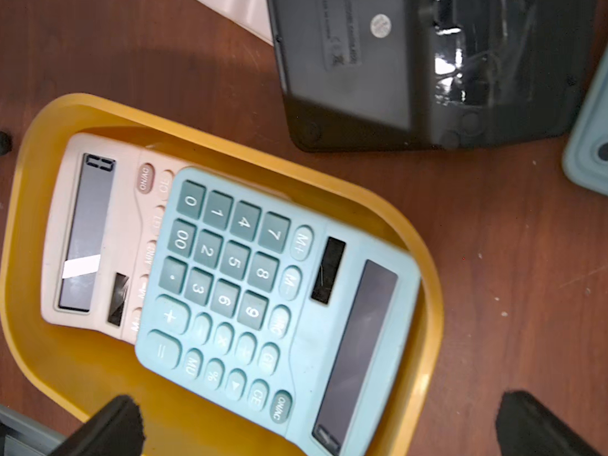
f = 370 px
**Question:** Someone behind the camera is looking at the blue calculator at column 258, row 293. Which way should they turn their head to see the pink calculator at column 97, row 222, left or right?
**Answer:** left

**Question:** Turn this picture through a full turn: is the pink calculator at column 97, row 222 then on the right or left of it?
**Answer:** left

